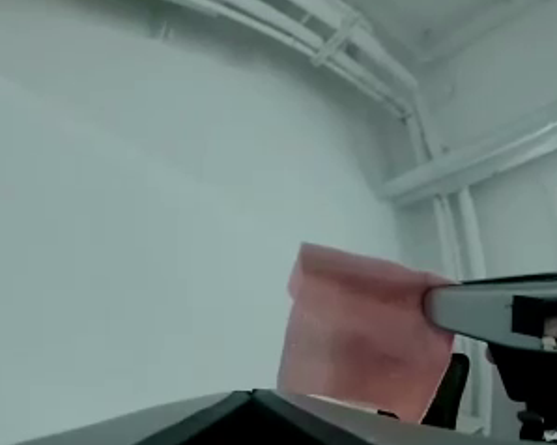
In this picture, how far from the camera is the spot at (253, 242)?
50.6 inches
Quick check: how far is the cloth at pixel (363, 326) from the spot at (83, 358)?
39.0 inches
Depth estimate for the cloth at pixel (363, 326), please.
6.4 inches
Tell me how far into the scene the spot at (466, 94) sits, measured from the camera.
72.7 inches
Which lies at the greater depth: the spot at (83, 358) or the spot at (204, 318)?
the spot at (204, 318)
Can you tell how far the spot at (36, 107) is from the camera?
34.8 inches
